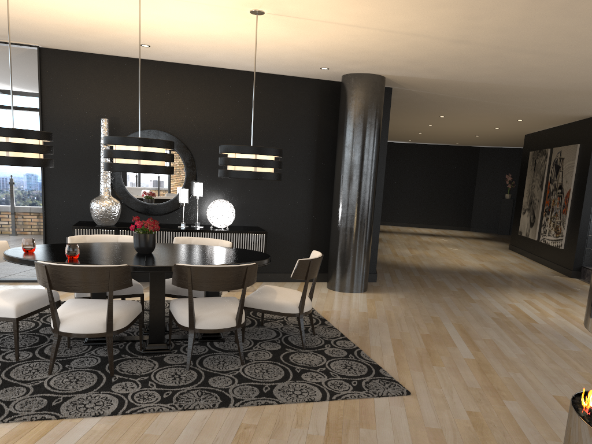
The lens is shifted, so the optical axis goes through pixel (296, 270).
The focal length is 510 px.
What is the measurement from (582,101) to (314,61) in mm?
4121

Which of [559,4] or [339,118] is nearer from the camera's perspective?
[559,4]

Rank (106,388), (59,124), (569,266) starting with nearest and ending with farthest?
1. (106,388)
2. (59,124)
3. (569,266)

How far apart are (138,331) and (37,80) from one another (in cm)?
341

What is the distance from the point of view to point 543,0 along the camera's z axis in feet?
11.4

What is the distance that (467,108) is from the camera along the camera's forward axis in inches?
335

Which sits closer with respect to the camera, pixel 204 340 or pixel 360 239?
pixel 204 340

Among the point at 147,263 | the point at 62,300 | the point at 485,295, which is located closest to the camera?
the point at 147,263

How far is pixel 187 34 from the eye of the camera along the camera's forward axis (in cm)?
492

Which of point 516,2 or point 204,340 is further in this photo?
point 204,340

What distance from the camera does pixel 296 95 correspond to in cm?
668

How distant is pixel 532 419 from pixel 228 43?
434cm

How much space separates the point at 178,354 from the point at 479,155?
14857mm

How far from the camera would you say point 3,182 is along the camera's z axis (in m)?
5.97

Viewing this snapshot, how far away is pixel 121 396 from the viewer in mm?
3258

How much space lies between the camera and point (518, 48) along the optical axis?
15.4 ft

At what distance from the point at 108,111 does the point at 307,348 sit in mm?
3907

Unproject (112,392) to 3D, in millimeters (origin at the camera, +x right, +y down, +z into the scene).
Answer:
(-1188, 789, 3303)

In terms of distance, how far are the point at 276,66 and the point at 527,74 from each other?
113 inches

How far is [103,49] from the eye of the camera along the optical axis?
5.75 meters

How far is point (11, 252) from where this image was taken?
3.85 metres

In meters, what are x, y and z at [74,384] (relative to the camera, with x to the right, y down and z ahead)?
(-1.48, 0.76, 3.41)

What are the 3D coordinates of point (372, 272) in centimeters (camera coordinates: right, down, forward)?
(111, 2, 747)
